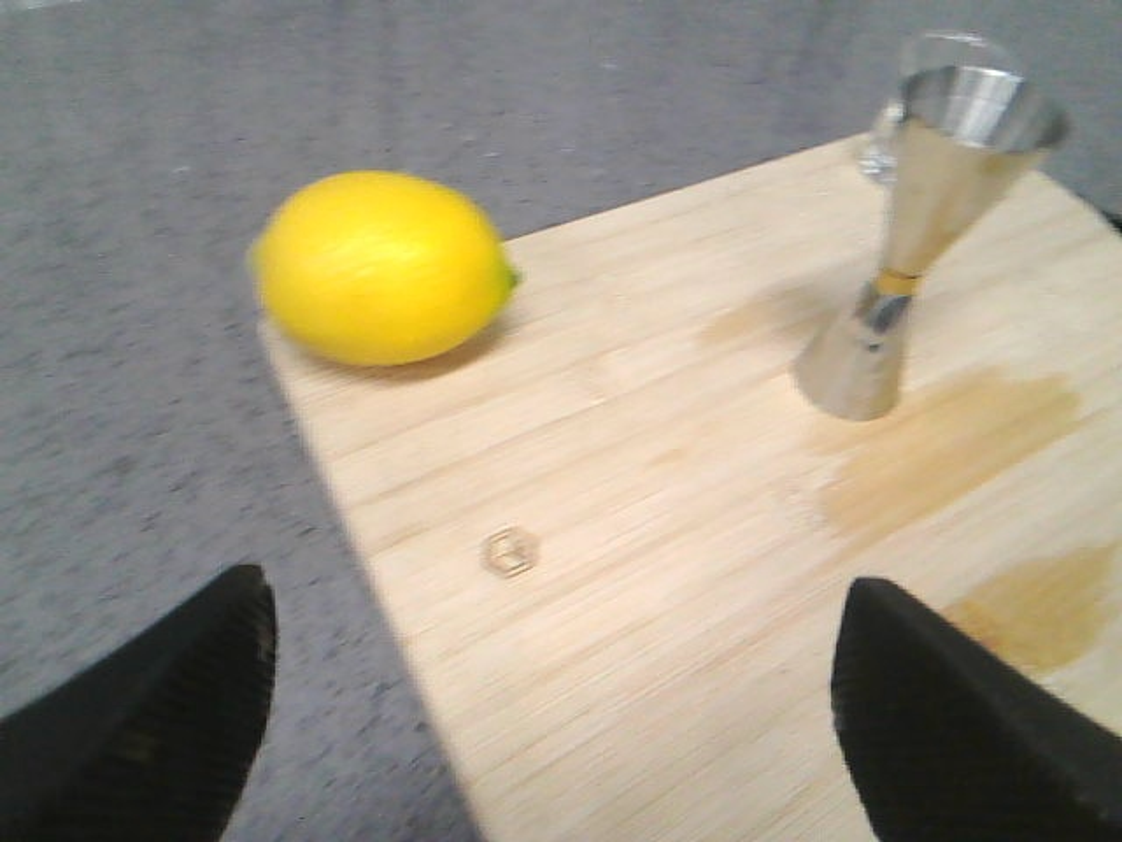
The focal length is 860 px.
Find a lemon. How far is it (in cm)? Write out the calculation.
Location: (379, 267)
Edges: (271, 314), (487, 219)
Span in pixels = √((487 - 271)² + (314 - 219)²) = 236 px
True span ≈ 8.0 cm
Depth = focal length × true span / span in pixels = 860 × 8.0 / 236 = 29.2 cm
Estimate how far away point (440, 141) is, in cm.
45.5
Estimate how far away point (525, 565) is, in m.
0.269
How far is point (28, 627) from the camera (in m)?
0.263
